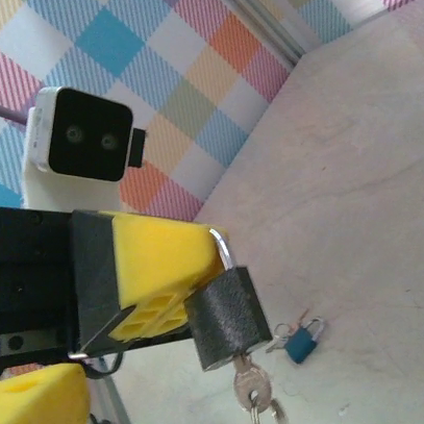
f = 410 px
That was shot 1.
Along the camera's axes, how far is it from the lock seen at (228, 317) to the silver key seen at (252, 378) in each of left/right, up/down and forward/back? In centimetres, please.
right 0.8, down 2.0 and back 0.3
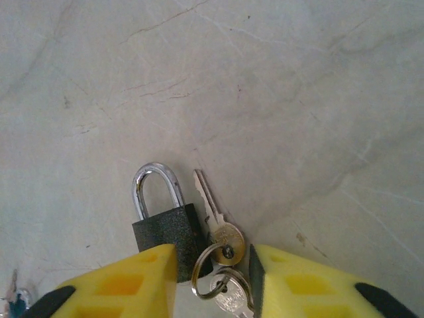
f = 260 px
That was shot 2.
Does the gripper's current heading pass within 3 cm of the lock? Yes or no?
yes
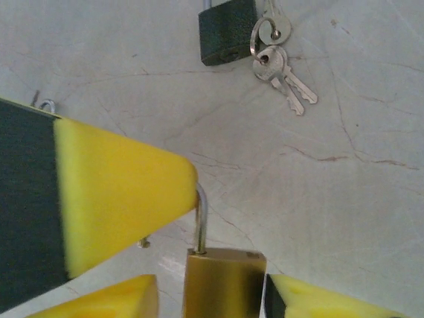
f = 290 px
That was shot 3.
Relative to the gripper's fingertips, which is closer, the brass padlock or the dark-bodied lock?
brass padlock
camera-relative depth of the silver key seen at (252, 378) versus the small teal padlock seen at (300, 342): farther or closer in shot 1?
closer
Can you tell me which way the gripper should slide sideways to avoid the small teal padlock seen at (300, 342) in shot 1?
left
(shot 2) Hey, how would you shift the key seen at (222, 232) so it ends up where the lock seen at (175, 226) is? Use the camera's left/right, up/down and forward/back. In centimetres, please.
left 1.8, up 0.2 and forward 0.0
